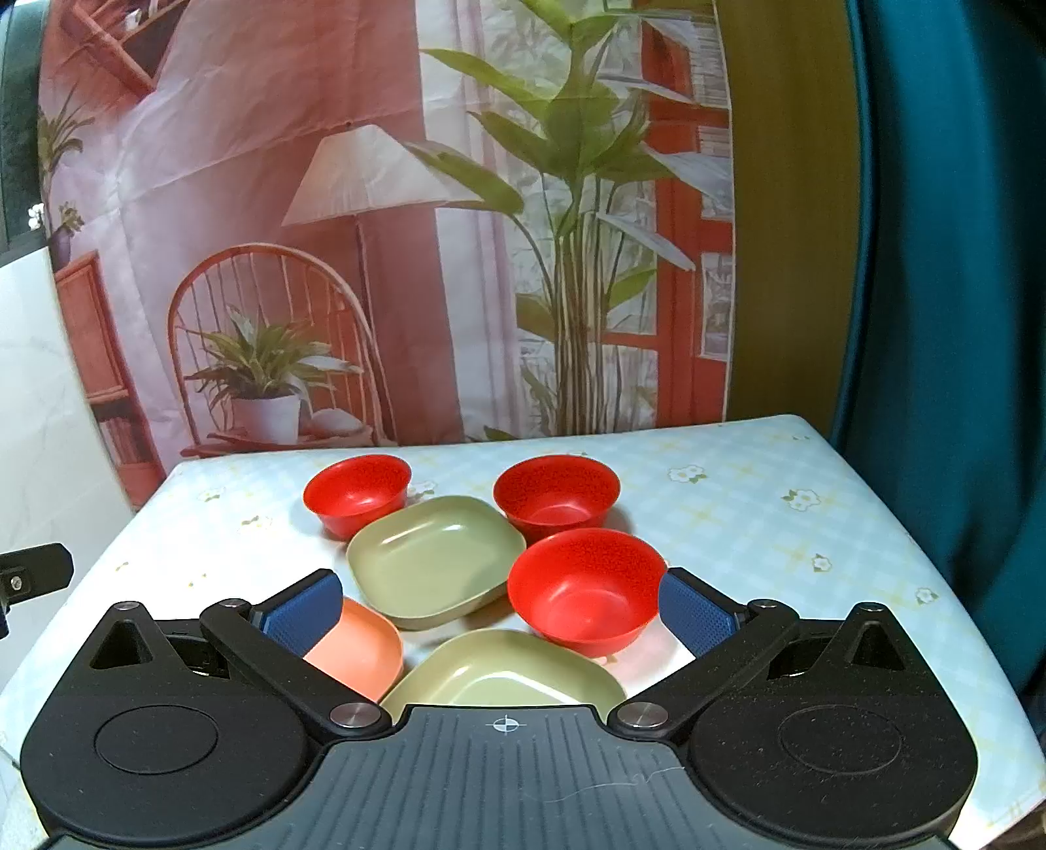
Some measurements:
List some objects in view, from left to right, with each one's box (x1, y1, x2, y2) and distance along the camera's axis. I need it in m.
1. red bowl: [303, 454, 411, 540]; 0.533 m
2. orange plate: [305, 598, 403, 702]; 0.353 m
3. olive green plate: [346, 496, 526, 630]; 0.447 m
4. olive green plate: [381, 629, 626, 720]; 0.327 m
5. red bowl: [494, 455, 620, 543]; 0.499 m
6. red bowl: [507, 528, 666, 658]; 0.386 m

